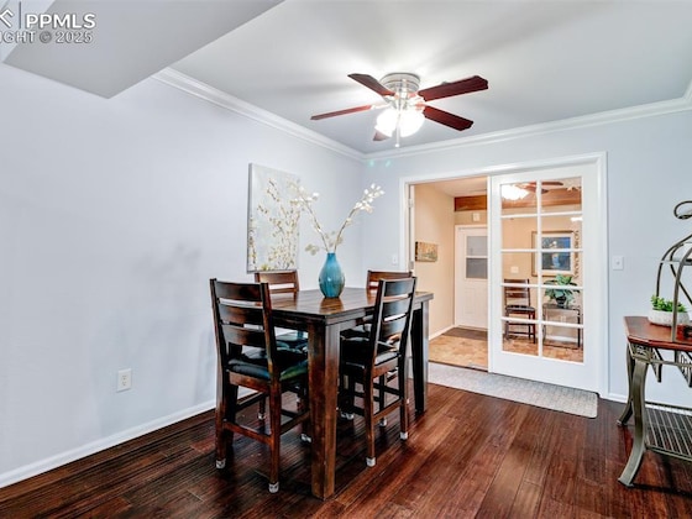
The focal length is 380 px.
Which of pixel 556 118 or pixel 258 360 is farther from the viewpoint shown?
pixel 556 118

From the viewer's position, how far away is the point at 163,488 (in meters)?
1.79

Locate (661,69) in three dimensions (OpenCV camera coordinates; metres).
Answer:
(1.95, -1.18, 2.40)

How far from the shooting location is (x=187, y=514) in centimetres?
161

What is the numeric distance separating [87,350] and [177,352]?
56cm

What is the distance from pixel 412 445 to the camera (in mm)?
2270

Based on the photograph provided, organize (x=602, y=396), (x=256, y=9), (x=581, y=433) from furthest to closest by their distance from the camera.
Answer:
(x=602, y=396)
(x=581, y=433)
(x=256, y=9)

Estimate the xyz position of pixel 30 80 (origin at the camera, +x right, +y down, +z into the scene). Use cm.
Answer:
(-158, -89, 185)

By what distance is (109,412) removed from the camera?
216 centimetres

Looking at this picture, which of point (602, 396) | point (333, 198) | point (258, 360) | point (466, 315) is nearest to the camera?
point (258, 360)

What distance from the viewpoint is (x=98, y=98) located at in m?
2.10

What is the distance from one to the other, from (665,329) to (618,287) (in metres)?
1.14

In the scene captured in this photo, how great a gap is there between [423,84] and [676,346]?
2.00 metres

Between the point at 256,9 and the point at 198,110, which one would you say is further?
the point at 198,110

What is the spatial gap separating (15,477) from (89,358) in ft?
1.98

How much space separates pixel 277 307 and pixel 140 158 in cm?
130

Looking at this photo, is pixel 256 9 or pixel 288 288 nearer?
pixel 256 9

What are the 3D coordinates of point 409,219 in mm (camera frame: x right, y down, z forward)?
(704, -448, 4231)

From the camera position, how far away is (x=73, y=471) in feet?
6.26

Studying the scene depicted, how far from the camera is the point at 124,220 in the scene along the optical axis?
2.22 m

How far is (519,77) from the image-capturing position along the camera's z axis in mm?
2472

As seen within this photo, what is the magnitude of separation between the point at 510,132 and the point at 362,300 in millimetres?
2318

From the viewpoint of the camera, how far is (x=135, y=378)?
7.50ft
